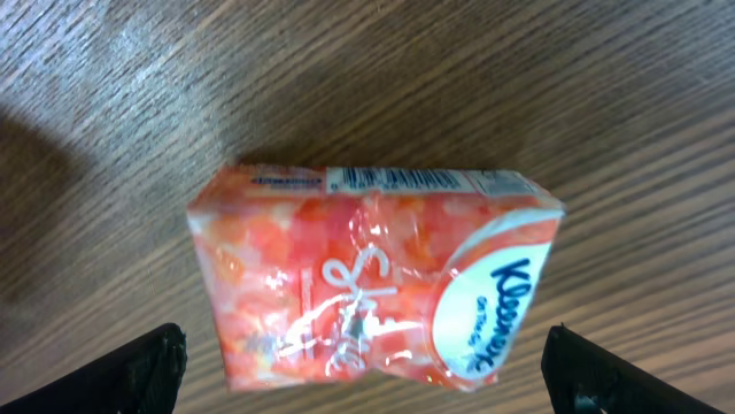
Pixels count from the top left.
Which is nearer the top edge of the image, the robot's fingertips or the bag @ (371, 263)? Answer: the bag @ (371, 263)
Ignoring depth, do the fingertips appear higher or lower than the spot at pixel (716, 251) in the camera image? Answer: lower
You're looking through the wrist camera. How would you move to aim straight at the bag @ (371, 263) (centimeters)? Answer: right by 0.2 cm, up by 3.0 cm
